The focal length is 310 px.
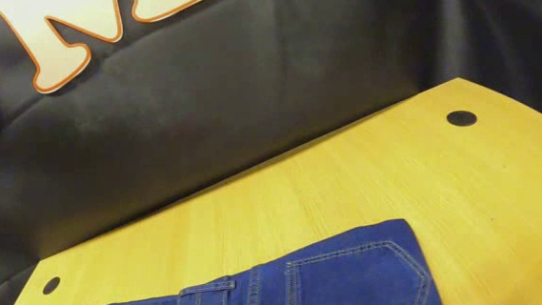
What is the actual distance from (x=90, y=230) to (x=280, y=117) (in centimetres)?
49.1

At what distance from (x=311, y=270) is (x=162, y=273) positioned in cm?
28.5

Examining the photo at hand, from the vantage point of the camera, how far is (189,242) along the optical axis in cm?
47.2

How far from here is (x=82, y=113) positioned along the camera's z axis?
0.48 metres

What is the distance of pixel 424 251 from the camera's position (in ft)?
0.98

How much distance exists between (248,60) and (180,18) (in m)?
0.14

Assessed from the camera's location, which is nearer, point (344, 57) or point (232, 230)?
point (232, 230)

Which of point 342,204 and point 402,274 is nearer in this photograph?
point 402,274

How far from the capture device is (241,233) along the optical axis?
44.7 centimetres

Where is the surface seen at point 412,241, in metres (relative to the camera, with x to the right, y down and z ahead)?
(0.143, 0.086, 0.265)

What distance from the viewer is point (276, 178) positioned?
54.7 centimetres

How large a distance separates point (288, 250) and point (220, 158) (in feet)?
0.87

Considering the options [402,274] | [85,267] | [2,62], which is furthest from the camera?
[85,267]

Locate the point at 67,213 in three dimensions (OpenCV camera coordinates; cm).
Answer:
(-43.4, 13.8, 54.3)

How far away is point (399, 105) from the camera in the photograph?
0.61m

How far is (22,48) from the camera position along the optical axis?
398 millimetres

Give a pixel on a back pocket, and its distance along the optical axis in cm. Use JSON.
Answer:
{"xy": [357, 296], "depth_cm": 22.0}

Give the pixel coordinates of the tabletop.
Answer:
(462,117)

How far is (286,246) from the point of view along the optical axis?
0.39m
